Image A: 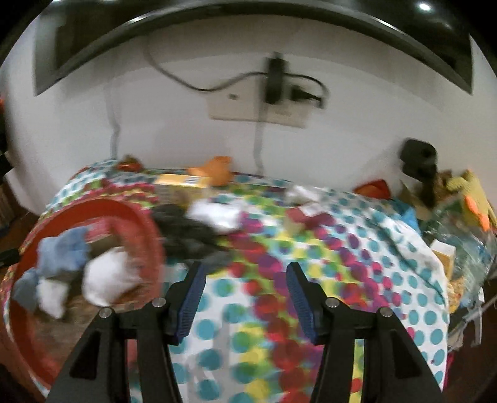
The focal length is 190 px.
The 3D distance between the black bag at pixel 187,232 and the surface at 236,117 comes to 21.8 cm.
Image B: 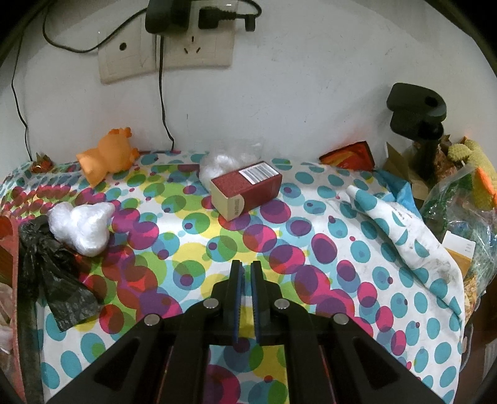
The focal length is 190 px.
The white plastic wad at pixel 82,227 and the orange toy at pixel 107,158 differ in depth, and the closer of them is the white plastic wad.
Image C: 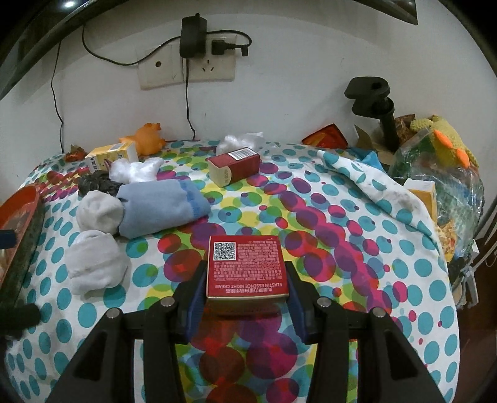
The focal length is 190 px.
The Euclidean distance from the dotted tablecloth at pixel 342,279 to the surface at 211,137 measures 31.4 cm.
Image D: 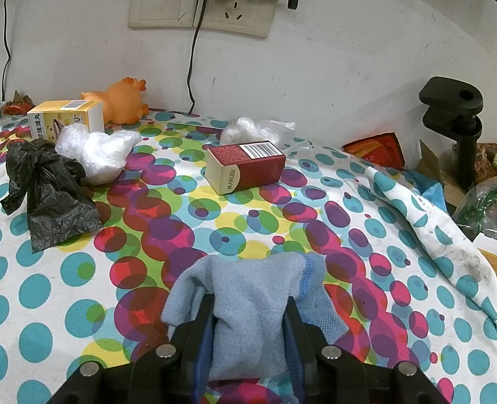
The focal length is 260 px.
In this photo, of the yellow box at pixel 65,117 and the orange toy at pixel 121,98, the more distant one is the orange toy.
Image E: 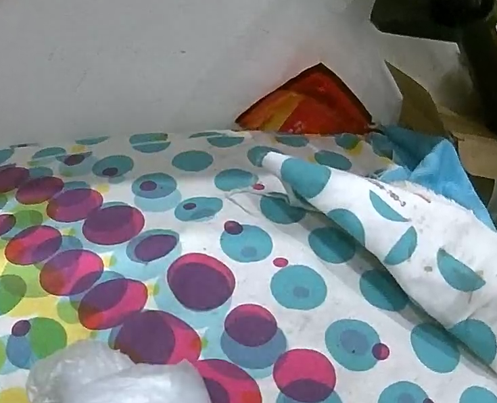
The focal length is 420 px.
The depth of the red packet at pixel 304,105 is 27.3 cm.
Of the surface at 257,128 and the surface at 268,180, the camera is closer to the surface at 268,180.
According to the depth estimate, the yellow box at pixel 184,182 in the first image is 27.7 cm from the camera.
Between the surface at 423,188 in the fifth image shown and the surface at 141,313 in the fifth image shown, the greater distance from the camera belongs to the surface at 423,188 in the fifth image shown.
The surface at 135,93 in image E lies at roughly 26.3 cm from the camera.
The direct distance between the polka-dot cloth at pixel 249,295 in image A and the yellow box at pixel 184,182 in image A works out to 18.7 cm.
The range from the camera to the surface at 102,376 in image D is 5.7 cm.
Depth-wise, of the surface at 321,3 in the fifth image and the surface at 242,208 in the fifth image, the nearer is the surface at 242,208 in the fifth image.
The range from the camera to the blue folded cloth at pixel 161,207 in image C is 16.5 cm.
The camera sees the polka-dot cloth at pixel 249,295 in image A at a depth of 20.4 cm.
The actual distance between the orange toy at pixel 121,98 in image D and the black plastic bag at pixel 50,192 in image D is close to 14.8 cm.
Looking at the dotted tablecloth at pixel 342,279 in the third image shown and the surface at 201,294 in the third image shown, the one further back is the dotted tablecloth at pixel 342,279 in the third image shown.
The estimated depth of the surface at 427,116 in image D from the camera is 25.4 cm.
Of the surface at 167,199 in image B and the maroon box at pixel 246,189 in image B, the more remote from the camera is the surface at 167,199 in image B.
